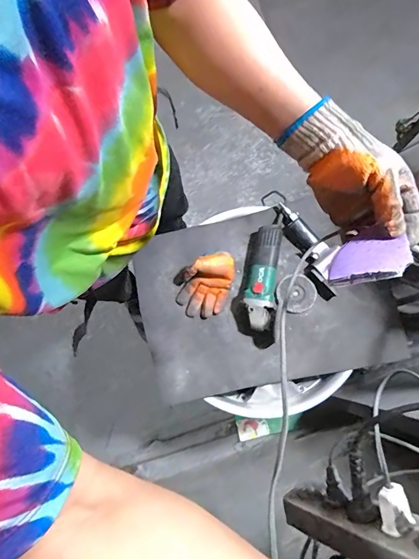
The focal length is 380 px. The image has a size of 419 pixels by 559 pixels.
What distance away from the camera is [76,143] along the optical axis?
0.987 ft

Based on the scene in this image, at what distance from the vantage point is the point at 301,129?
15.75 inches

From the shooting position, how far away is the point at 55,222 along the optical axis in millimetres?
379

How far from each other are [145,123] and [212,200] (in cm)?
99.7

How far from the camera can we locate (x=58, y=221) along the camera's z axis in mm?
383

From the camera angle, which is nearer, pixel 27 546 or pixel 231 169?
pixel 27 546

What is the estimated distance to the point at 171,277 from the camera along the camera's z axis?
0.903 meters

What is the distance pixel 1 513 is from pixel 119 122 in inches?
12.04

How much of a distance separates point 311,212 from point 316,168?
1002mm

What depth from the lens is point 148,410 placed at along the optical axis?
1.192m

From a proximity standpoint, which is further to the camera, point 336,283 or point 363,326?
point 363,326

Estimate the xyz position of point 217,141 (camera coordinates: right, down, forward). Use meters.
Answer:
(0.030, -0.496, 1.373)

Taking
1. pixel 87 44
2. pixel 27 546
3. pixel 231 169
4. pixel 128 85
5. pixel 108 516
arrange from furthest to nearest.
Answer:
1. pixel 231 169
2. pixel 128 85
3. pixel 87 44
4. pixel 108 516
5. pixel 27 546

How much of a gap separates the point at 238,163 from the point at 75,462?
1.282m

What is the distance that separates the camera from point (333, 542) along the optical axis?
0.427 metres

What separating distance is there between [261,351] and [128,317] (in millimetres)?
595

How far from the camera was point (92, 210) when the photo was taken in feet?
1.303

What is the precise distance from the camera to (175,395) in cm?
84.1

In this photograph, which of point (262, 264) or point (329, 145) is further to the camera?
point (262, 264)

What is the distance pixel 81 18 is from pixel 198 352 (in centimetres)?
70.7

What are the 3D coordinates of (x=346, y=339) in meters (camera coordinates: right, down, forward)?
(0.310, 0.136, 0.863)

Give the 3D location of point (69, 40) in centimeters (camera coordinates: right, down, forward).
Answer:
(-9.1, -15.5, 24.6)

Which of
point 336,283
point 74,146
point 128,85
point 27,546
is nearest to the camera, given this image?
point 27,546
